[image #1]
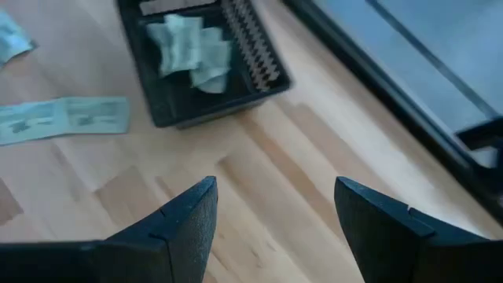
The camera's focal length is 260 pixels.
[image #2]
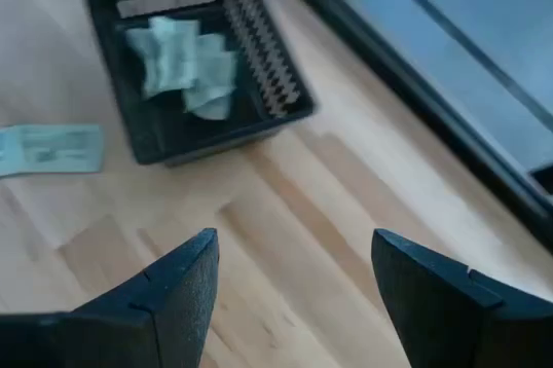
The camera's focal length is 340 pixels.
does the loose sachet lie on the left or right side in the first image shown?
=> Left
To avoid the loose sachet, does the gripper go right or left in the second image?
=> Right
